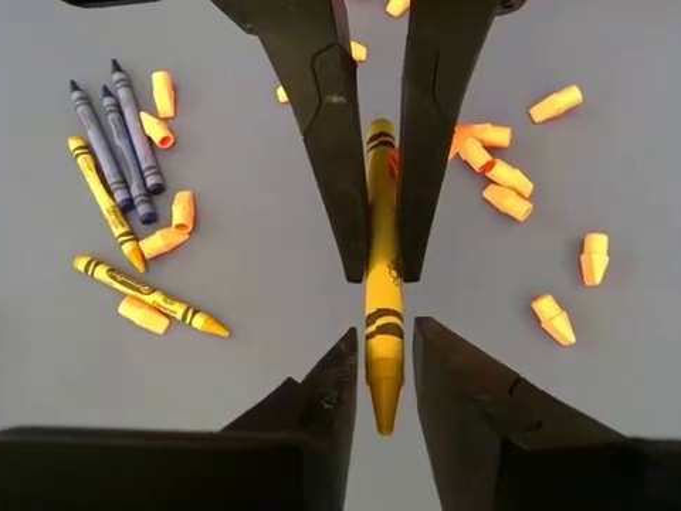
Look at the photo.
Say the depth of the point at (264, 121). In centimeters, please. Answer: 26.1
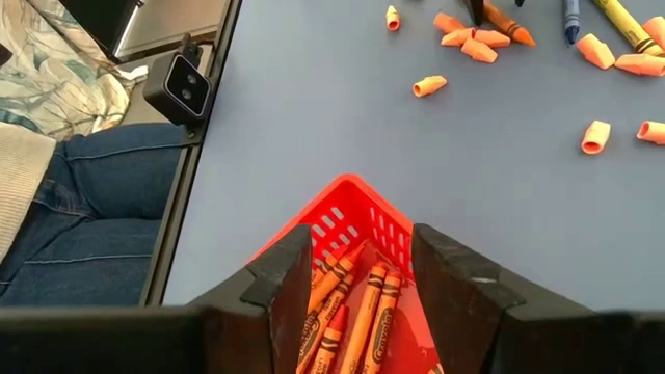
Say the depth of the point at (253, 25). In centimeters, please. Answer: 36.8
